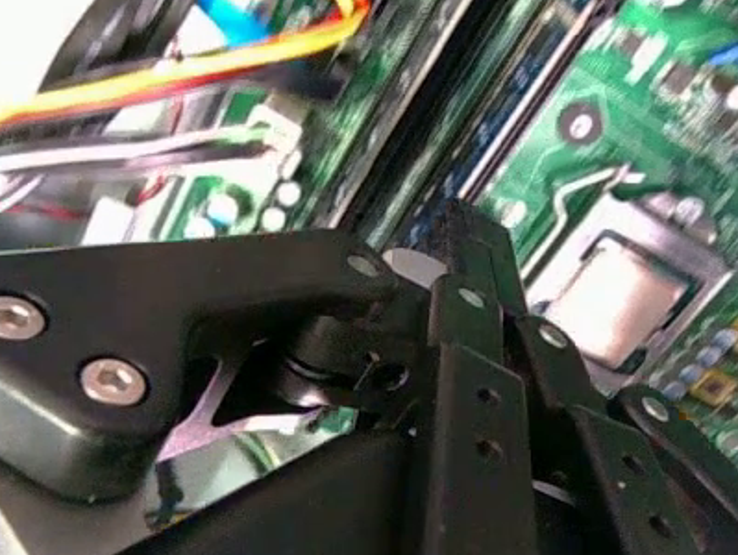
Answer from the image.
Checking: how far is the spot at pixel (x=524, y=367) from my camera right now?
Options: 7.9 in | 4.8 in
4.8 in
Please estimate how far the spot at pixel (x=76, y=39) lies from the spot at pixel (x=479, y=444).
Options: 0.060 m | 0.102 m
0.102 m
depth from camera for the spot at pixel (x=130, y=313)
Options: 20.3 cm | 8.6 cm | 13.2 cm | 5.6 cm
8.6 cm
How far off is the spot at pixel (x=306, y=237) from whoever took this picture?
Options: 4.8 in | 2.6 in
4.8 in
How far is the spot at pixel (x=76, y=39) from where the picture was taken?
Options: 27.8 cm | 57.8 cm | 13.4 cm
13.4 cm
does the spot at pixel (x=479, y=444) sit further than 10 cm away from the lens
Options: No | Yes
No
